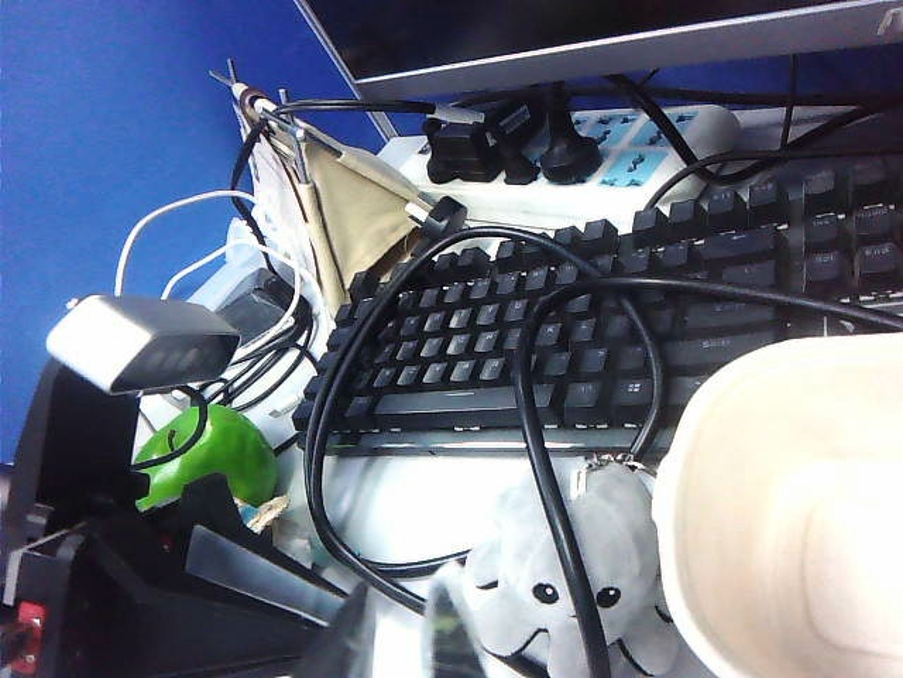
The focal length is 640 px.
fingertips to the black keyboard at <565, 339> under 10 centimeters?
no
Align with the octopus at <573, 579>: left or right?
Right, judging by the image.
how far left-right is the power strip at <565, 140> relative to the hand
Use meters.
I'd say 0.069 meters right.
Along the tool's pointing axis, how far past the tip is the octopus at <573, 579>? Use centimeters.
Around 7.4 centimeters to go.
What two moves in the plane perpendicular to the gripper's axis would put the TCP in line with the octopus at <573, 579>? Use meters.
To center the octopus at <573, 579> on the tool axis, the gripper moves 0.044 meters right and 0.092 meters down.
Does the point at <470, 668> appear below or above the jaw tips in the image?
In the image, the point at <470, 668> is below the jaw tips.
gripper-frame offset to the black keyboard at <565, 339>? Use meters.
It's 0.058 meters right, 0.090 meters down and 0.216 meters forward in the gripper's frame.
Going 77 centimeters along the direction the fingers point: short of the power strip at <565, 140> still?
no
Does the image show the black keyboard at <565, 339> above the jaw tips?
Yes.
